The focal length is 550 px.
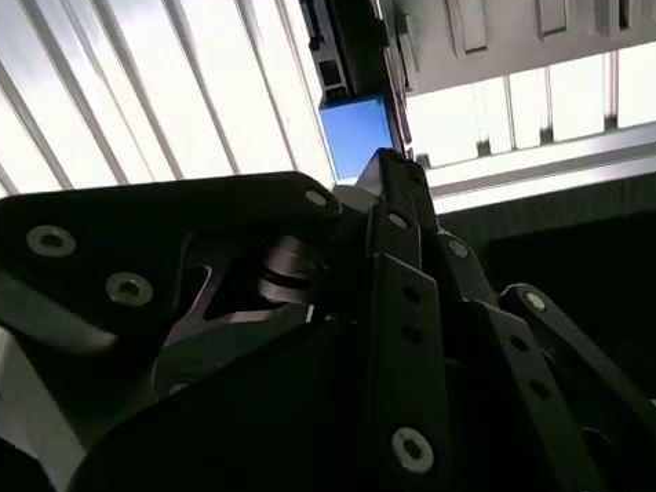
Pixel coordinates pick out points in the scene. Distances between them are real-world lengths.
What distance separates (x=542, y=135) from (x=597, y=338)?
2.730 ft

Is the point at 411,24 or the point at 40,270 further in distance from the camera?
the point at 411,24

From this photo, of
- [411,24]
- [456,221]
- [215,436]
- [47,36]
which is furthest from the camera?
[456,221]

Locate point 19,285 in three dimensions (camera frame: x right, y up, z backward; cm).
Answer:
(-4.0, -0.5, -7.2)

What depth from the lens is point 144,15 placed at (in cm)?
31.0

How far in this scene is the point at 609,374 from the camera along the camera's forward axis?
0.10 m

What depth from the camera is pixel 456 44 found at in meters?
0.29

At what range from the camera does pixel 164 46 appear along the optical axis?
0.32m

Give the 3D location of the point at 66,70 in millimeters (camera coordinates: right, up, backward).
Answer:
(-158, 106, -332)

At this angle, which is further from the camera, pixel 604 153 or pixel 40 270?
pixel 604 153

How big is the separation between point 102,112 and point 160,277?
0.997ft

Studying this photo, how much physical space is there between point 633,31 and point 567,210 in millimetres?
1083

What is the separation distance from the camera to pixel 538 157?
0.34m

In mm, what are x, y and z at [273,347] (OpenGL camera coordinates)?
(-8, -15, -82)

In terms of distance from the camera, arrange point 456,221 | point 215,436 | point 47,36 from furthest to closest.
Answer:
point 456,221 → point 47,36 → point 215,436

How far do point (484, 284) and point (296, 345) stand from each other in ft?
0.16

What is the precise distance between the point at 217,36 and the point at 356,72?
0.18 metres

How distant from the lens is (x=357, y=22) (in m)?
0.16

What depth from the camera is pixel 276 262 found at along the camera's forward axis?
11.3cm

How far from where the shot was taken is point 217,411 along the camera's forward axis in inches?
2.72

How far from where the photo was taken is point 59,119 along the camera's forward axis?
0.35 meters

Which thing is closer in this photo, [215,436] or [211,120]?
[215,436]

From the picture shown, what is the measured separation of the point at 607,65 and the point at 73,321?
327 millimetres
